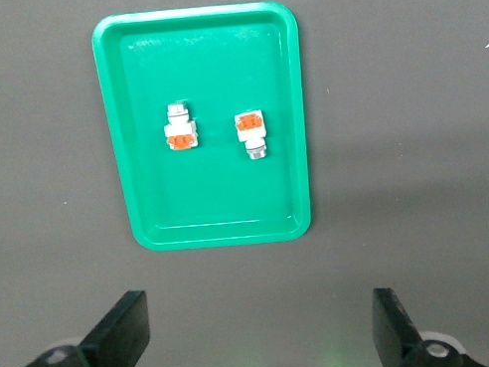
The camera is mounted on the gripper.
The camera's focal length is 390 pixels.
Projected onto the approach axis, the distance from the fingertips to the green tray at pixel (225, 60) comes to 37.7 centimetres.
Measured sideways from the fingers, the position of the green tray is 7.4 centimetres left.
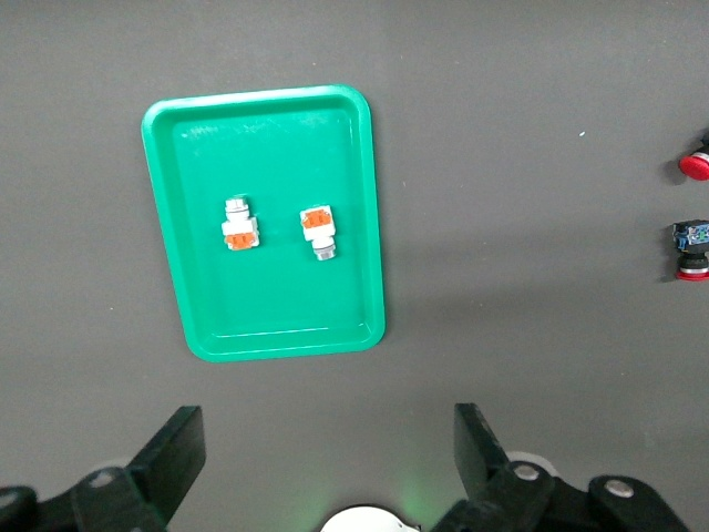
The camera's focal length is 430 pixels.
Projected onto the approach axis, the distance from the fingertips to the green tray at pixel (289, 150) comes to 37.8 centimetres.
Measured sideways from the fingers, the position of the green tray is 7.4 centimetres left.
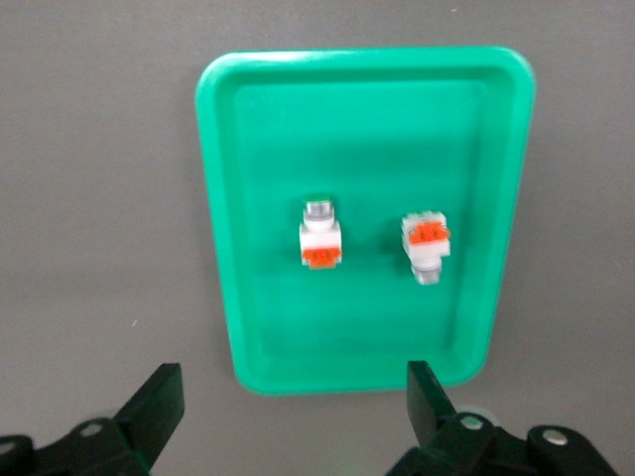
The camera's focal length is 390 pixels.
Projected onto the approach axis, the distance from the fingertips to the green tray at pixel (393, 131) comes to 18.3 centimetres.
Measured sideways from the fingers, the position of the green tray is 7.3 centimetres right.
